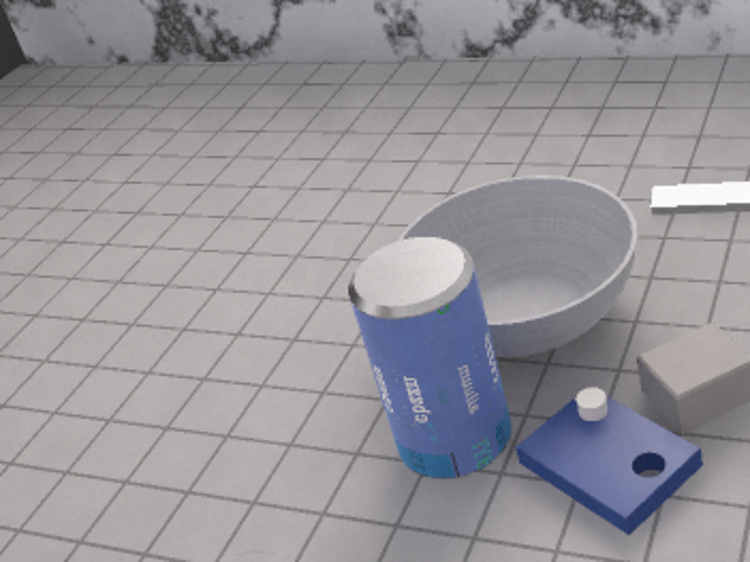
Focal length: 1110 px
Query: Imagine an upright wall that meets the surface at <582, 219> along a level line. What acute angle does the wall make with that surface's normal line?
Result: 63°.
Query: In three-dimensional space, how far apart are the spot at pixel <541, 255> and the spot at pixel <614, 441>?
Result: 183 millimetres.
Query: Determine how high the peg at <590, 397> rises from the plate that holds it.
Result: 10 millimetres.
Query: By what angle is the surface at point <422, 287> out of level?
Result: 1°.
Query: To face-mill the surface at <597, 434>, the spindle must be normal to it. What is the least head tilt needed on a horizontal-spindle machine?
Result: 90°.
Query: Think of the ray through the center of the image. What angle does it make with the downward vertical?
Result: 55°.
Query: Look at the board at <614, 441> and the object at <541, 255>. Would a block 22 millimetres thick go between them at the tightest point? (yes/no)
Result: Yes.
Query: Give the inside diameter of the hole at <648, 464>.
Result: 17 millimetres.
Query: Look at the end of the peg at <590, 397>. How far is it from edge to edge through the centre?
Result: 16 millimetres.
